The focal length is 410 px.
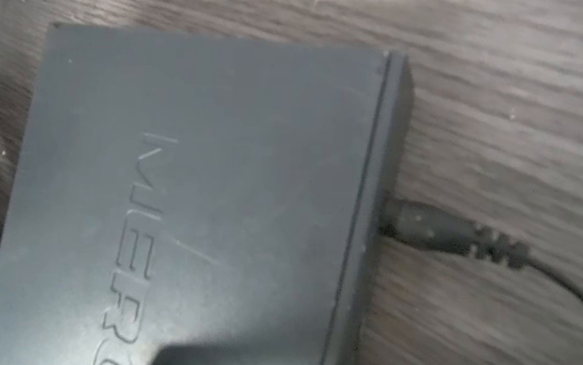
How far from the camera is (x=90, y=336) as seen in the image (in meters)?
0.10

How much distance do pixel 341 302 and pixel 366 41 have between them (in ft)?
0.20

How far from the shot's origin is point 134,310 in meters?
0.10

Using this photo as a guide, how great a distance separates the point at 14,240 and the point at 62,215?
21 mm

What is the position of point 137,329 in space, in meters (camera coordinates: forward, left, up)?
(0.099, 0.038, -0.034)

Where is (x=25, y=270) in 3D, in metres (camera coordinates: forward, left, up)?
(0.113, 0.078, -0.024)

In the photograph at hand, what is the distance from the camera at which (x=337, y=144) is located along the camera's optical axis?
86mm

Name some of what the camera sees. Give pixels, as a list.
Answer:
- thin black power cord (436,231)

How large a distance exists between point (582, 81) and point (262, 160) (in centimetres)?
6.9

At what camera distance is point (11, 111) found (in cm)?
15.4

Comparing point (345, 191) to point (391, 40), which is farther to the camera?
point (391, 40)

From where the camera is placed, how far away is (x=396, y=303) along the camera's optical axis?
101 millimetres

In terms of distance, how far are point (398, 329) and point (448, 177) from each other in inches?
1.37

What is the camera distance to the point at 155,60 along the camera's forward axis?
10.4 centimetres

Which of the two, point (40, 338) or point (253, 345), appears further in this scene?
point (40, 338)

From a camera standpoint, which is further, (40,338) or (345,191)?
(40,338)

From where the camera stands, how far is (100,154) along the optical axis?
10.8 centimetres

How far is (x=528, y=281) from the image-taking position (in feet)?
0.30
